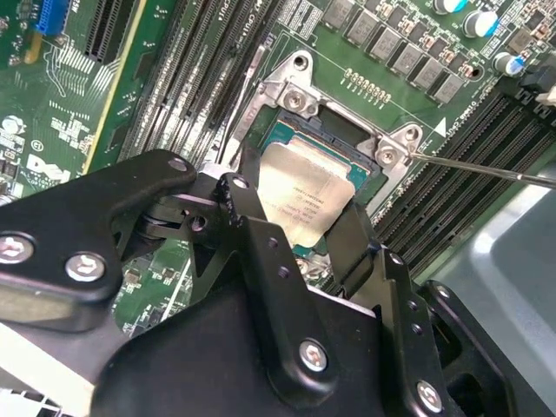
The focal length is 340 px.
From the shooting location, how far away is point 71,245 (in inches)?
2.48

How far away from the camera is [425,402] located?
0.065 m

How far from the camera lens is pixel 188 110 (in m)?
0.142

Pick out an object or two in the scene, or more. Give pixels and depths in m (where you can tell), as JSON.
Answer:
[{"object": "cpu", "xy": [304, 195], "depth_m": 0.146}, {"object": "thin metal lever", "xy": [486, 170]}]

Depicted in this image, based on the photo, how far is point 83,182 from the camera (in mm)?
79

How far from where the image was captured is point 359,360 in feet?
0.247

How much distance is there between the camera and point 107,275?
0.061 metres

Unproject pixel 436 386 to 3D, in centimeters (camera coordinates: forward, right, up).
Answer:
(7.0, 3.3, -3.7)

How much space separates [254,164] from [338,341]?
7.5 cm

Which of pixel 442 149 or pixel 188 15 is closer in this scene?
pixel 188 15

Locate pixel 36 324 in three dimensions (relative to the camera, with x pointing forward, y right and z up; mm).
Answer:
(56, -40, -20)

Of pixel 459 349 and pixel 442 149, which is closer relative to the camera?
pixel 459 349

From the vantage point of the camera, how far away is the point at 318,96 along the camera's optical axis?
13.7cm

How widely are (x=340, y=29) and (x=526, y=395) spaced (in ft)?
0.416

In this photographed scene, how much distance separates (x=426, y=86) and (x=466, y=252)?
0.092 meters

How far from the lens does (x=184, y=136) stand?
14.8 centimetres

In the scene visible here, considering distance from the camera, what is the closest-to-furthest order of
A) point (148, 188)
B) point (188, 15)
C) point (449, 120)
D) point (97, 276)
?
point (97, 276), point (148, 188), point (188, 15), point (449, 120)

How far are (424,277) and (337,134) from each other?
9.6 cm
